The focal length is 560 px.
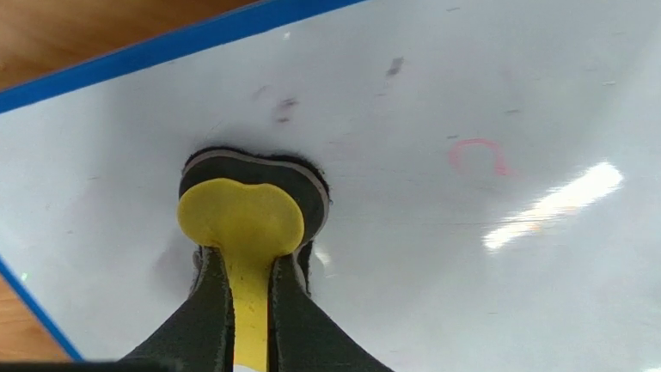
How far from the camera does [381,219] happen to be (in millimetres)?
156

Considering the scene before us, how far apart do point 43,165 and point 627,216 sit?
6.40 inches

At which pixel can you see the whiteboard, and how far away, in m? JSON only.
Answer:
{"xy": [500, 284], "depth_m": 0.166}

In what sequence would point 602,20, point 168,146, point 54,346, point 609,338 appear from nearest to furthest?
1. point 602,20
2. point 168,146
3. point 609,338
4. point 54,346

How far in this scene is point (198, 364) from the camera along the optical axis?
2.98 inches

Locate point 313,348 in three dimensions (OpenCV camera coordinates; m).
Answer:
(-0.003, 0.025, 0.086)

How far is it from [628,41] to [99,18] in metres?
0.173

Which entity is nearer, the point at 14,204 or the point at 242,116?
the point at 242,116

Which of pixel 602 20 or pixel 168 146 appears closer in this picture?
pixel 602 20

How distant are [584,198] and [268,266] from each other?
0.271 feet

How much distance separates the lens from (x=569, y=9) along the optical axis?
4.92 inches

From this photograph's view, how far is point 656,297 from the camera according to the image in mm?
164

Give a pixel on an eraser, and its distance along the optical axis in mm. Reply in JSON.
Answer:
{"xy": [241, 210], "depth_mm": 128}

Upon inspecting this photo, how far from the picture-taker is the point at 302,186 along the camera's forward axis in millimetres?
135

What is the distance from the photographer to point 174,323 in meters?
0.092

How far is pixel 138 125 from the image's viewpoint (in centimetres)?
14.8

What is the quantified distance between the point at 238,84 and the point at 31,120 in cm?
6.5

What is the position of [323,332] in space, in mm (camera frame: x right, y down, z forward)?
(-1, 24, 93)

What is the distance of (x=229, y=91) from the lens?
0.138 meters
